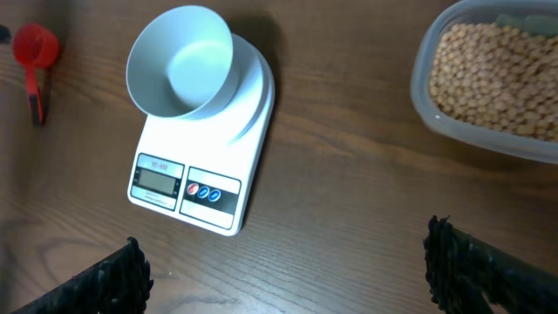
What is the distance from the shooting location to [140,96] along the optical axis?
0.944ft

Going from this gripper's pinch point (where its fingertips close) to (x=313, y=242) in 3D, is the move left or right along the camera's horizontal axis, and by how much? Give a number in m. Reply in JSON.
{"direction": "right", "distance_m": 0.038}

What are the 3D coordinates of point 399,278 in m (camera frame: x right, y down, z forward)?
(0.117, 0.116, 0.265)

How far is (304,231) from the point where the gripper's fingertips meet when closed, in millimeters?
208

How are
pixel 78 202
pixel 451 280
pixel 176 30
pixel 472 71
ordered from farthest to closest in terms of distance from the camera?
1. pixel 78 202
2. pixel 176 30
3. pixel 472 71
4. pixel 451 280

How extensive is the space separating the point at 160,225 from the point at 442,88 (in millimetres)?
329

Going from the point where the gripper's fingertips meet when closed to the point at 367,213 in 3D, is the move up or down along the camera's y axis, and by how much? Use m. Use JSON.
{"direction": "down", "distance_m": 0.023}

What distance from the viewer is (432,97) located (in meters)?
0.230

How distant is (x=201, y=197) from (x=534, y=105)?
1.018 ft

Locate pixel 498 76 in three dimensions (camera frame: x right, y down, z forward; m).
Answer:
(0.176, -0.063, 0.222)

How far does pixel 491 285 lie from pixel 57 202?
0.483 m

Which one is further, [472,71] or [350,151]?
[350,151]

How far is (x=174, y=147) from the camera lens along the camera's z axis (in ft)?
1.078

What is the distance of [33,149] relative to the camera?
0.422m

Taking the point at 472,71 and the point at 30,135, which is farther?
the point at 30,135

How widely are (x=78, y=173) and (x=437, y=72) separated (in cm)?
44.7

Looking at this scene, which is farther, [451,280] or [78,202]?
[78,202]

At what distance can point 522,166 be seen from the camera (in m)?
0.255

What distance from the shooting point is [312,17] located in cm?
33.8

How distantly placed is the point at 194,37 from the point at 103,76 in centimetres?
19.0

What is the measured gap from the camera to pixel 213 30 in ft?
0.971

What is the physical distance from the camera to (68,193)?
1.276 ft

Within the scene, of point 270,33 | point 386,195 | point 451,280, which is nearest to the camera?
point 451,280

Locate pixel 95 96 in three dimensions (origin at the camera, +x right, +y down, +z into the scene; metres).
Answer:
(-0.263, -0.086, 0.408)

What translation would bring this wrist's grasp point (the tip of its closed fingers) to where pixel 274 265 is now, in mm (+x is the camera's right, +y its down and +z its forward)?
(-2, 81, 203)

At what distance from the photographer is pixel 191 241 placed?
1.075ft

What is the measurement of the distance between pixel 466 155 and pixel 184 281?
1.065ft
